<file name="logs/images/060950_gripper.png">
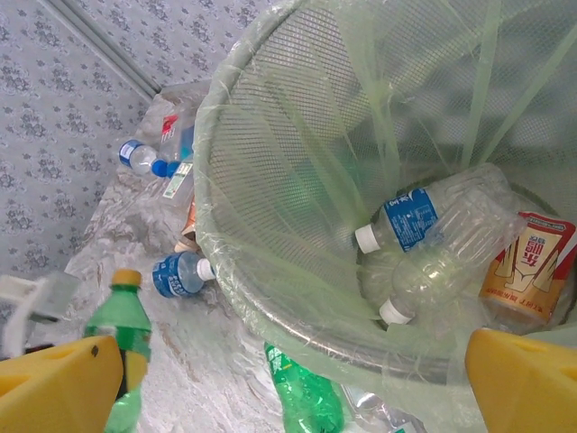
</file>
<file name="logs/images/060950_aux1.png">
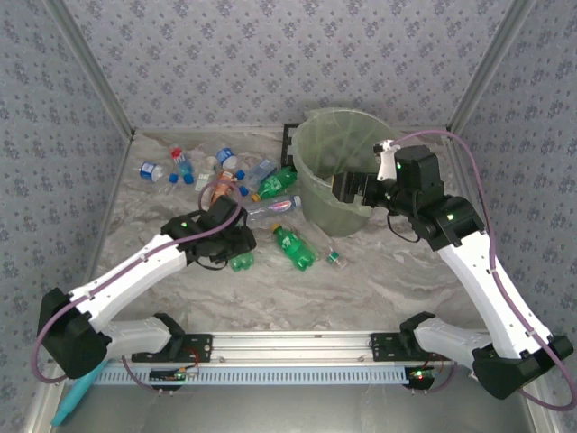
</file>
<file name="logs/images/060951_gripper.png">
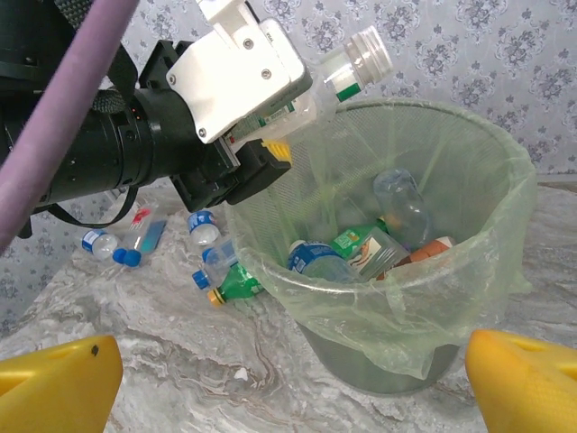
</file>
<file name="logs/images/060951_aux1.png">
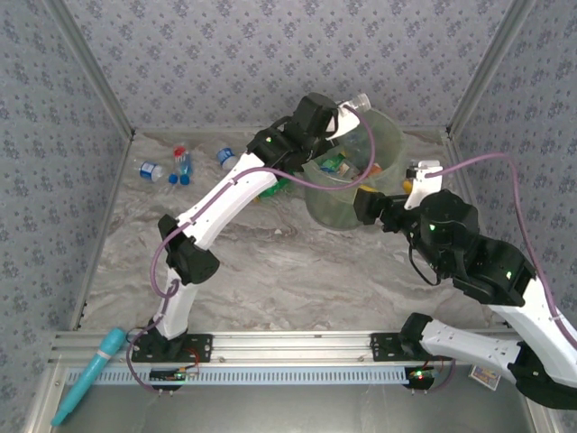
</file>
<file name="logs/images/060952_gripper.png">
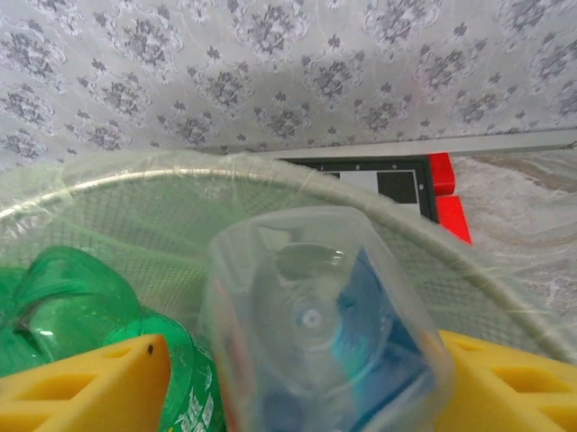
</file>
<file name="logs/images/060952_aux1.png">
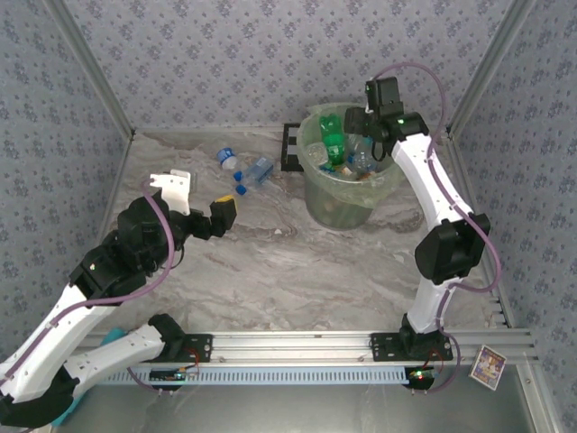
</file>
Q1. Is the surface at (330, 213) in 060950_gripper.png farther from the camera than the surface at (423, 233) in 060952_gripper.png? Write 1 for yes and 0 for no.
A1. 1

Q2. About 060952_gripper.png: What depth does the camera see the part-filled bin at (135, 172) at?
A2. 11.7 centimeters

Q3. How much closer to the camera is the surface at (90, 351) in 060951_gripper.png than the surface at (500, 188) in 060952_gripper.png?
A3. 32.7 centimeters

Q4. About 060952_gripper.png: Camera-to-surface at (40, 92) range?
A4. 37.3 centimeters

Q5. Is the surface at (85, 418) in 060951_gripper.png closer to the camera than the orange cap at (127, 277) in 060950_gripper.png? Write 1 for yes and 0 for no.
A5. 1

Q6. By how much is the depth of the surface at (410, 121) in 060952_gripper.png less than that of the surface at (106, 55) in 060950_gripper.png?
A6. 35.2 centimeters

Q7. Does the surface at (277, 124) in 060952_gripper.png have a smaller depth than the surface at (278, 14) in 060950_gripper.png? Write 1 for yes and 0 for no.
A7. 0

